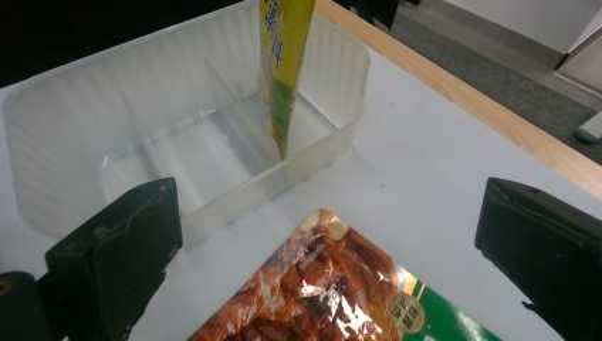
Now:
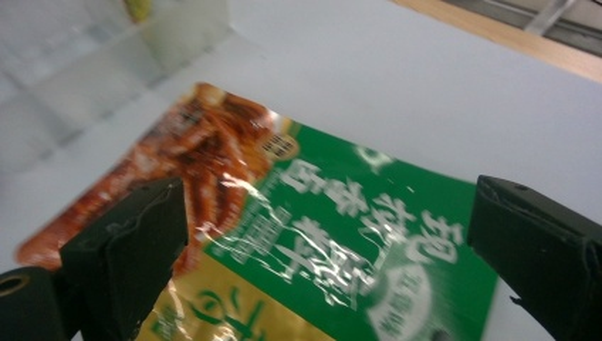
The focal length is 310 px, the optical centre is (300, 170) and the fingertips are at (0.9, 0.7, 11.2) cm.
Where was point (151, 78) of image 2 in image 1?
[275, 193]
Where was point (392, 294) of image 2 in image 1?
out of view
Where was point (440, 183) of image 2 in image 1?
out of view
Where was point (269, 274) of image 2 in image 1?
out of view
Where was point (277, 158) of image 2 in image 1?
[406, 329]
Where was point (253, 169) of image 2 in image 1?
[383, 339]
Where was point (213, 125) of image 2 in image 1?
[339, 269]
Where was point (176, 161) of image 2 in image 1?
[302, 305]
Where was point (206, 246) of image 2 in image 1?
out of view
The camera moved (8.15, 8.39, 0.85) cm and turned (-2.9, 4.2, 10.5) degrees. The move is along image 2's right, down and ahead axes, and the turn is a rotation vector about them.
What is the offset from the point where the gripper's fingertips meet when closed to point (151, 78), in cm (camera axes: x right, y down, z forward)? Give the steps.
In image 1: (275, 193)
Lens distortion: small
With the camera's turn undone = (275, 193) rotated by (2.9, -4.2, -10.5) degrees = (255, 184)
Parallax in y = 184 − 78 = 106 px
Pixels from centre = 184 − 170 = 14 px
Depth = (focal length × move down − pixels from centre × move ahead) ÷ parallax = (310 × 8.39 − 14 × 0.85) ÷ 106 = (2600.9 − 11.9) ÷ 106 = 2589 ÷ 106 = 24.4 cm
Right of the camera = (x − centre x) × depth ÷ focal length = (151 − 300) × 24.4 ÷ 310 = -11.7 cm
Down from the camera = (y − centre y) × depth ÷ focal length = (78 − 170) × 24.4 ÷ 310 = -7.2 cm
From the fingertips = (right, down, depth) − fingertips = (-11.7, -7.2, 24.4) − (0.9, 0.7, 11.2) = (-12.6, -7.9, 13.2) cm
Between the fingers? no
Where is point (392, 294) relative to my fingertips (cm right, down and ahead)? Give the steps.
In image 1: out of view, so can't triangulate
Depth by eye ≈ 14.5 cm
Right of the camera = (x − centre x) × depth ÷ focal length = (392 − 300) × 14.5 ÷ 310 = 4.3 cm
Down from the camera = (y − centre y) × depth ÷ focal length = (294 − 170) × 14.5 ÷ 310 = 5.8 cm
From the fingertips = (right, down, depth) − fingertips = (4.3, 5.8, 14.5) − (0.9, 0.7, 11.2) = (3.4, 5.1, 3.3) cm
Between the fingers? no
